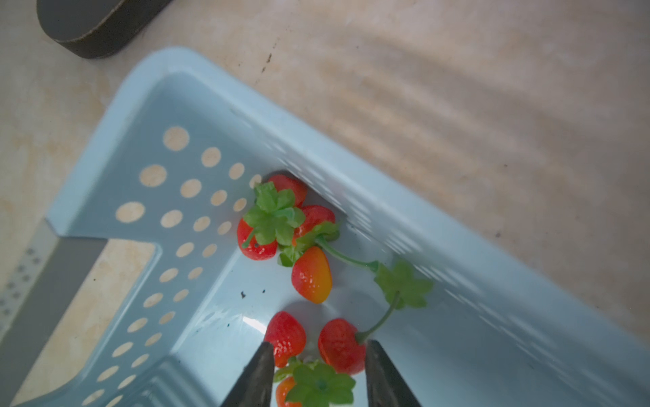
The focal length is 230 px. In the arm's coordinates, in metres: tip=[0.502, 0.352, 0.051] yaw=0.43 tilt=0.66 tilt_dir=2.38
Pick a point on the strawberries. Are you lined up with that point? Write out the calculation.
Strawberries: at (311, 274)
Spot straight below the gripper: (333, 326)
Error right in the image ≈ -0.008 m
Error up in the image ≈ 0.024 m
Image right, in the arm's axes = (cos(yaw), sin(yaw)) = (cos(0.43), sin(0.43)) = (0.909, 0.417)
Image up, in the arm's axes = (-sin(yaw), cos(yaw)) = (-0.417, 0.909)
Move = error right * image right + error up * image up = -0.008 * (0.909, 0.417) + 0.024 * (-0.417, 0.909) = (-0.017, 0.018) m
Target = tip + move = (0.502, 0.352) + (-0.017, 0.018) = (0.485, 0.370) m
Length of the move = sqrt((-0.017)^2 + 0.018^2) = 0.025 m
Lined up (within 0.02 m)? 0.025 >= 0.02, so no
